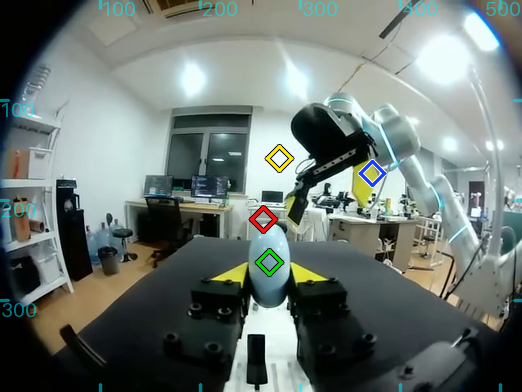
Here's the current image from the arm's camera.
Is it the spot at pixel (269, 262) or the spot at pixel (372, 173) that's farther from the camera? The spot at pixel (372, 173)
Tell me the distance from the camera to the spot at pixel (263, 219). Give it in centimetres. Roughly 235 cm
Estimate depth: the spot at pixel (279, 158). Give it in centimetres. Roughly 281 cm
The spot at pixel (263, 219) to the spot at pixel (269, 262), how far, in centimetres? Roughly 227 cm
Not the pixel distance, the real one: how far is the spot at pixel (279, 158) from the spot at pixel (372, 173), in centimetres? Roughly 275 cm
